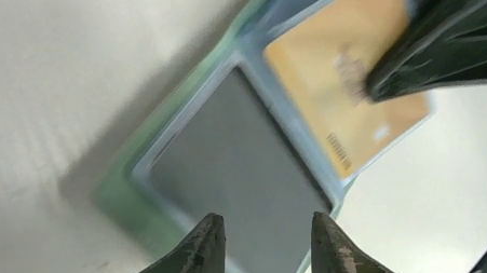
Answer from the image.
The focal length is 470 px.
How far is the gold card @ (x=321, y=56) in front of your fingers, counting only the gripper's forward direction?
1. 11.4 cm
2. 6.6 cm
2
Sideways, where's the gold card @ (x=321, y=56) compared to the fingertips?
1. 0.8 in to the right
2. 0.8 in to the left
1
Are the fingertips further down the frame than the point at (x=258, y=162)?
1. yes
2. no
1
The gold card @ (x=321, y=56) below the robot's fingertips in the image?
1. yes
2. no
2
